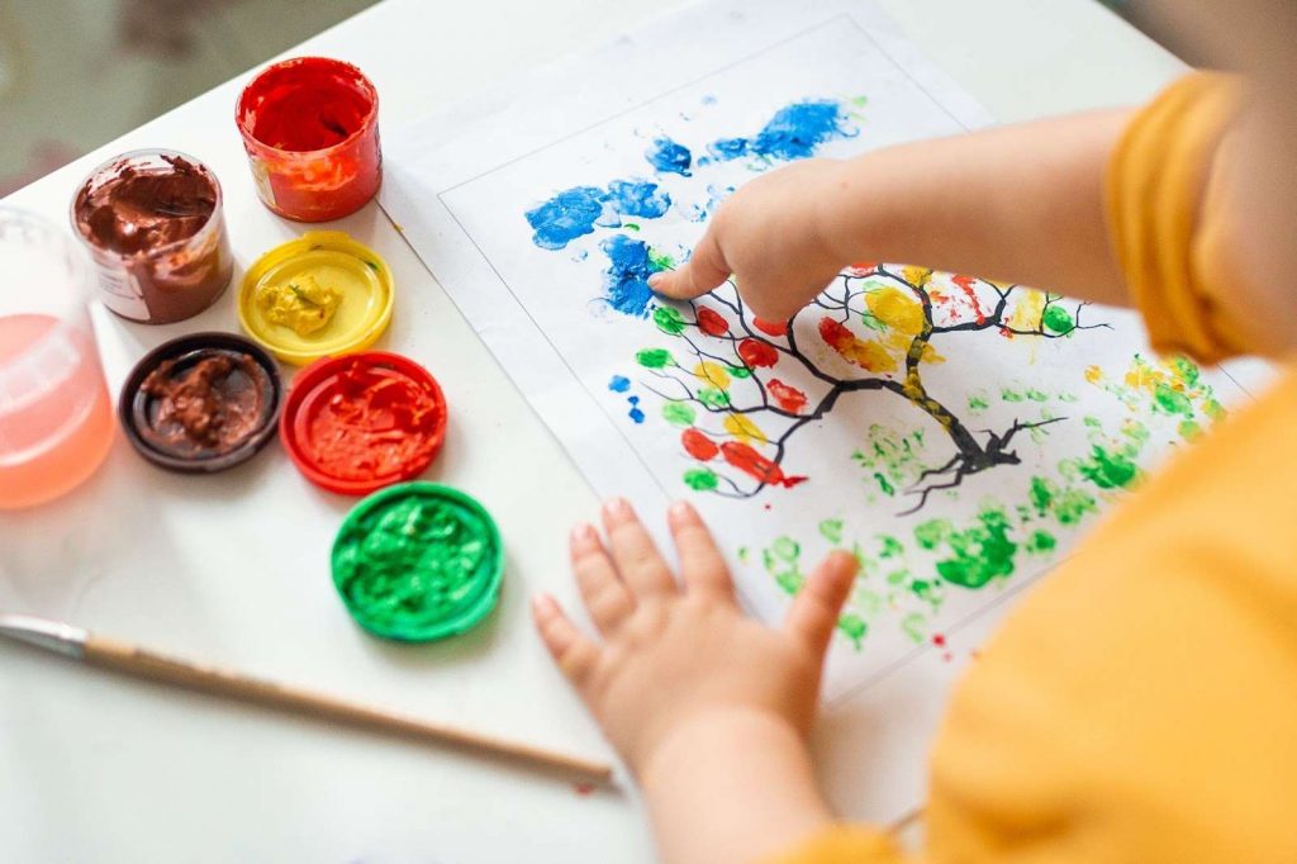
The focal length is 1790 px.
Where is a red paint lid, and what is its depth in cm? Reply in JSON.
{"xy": [364, 422], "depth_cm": 48.9}
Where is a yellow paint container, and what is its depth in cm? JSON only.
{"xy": [317, 298], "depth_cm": 50.5}
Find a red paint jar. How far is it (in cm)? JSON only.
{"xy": [312, 138], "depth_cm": 53.0}
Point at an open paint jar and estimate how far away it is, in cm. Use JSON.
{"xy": [155, 235], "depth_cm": 49.5}
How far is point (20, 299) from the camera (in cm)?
48.5
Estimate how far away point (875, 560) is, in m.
0.482
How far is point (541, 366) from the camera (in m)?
0.508
